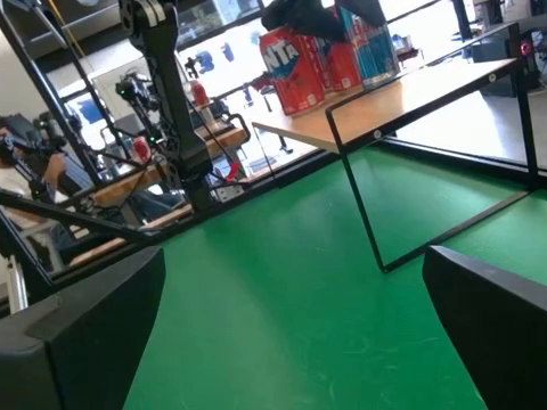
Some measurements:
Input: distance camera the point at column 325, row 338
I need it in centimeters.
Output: ~34.4 cm.
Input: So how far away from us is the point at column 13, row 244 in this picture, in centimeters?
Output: ~68.1 cm.
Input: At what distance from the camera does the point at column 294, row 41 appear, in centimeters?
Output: ~51.2 cm.
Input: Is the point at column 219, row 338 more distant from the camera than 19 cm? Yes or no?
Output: Yes.
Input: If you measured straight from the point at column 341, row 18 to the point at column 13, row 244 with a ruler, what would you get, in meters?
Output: ~0.686 m.
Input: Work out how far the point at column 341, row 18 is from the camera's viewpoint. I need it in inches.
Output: ~18.8 in.
